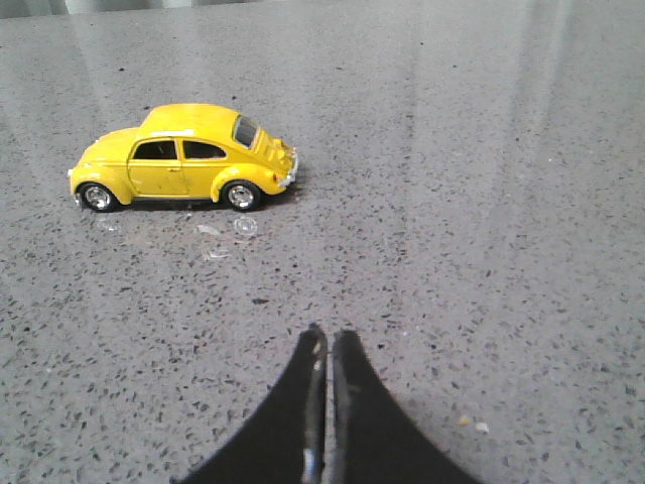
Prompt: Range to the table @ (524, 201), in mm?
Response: 235 millimetres.

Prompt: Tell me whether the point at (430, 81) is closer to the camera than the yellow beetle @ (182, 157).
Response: Nope

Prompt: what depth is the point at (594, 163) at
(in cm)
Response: Looks like 25.9 centimetres.

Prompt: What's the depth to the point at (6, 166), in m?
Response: About 0.286 metres from the camera.

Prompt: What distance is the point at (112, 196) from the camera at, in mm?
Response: 238 millimetres.

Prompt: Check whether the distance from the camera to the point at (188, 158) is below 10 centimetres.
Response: Nope

